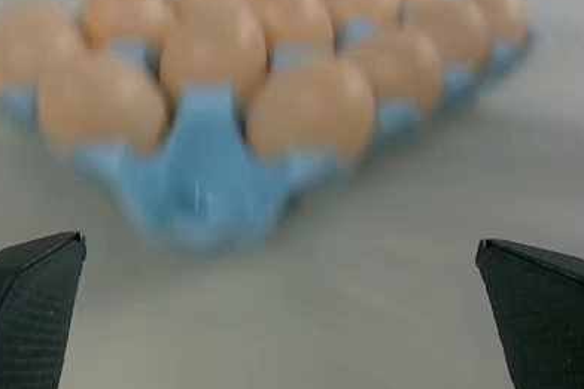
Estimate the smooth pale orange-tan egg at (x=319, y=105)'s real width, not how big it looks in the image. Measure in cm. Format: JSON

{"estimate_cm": 4.3}

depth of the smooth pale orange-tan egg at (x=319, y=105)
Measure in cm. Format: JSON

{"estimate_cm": 19.5}

